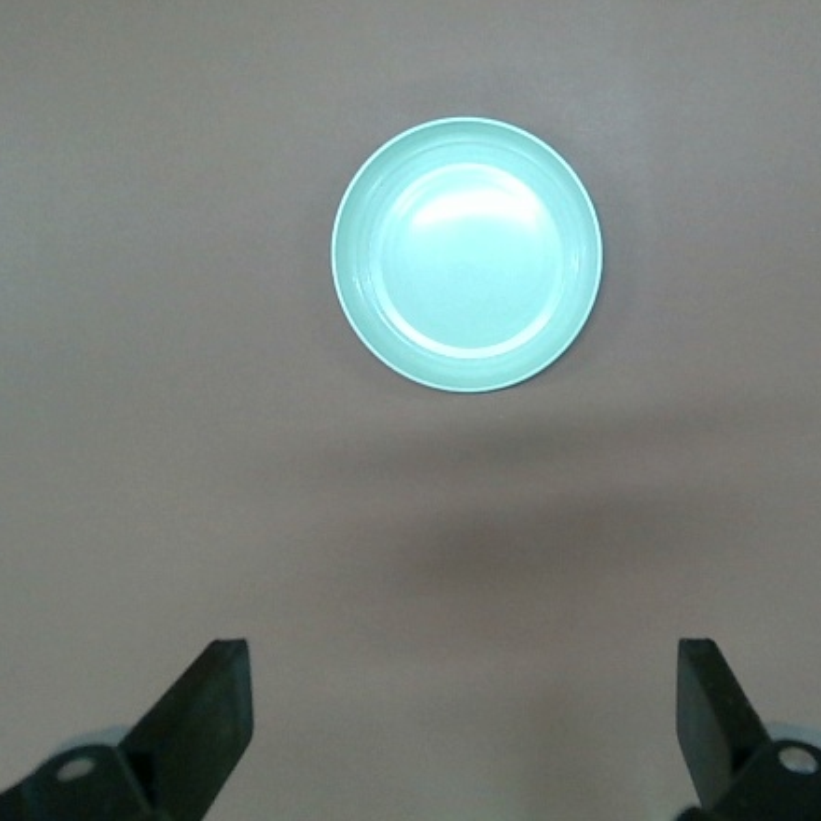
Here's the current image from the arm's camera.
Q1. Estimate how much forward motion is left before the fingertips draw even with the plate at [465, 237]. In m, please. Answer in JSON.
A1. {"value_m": 0.389}

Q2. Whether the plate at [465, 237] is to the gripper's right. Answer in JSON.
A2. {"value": false}

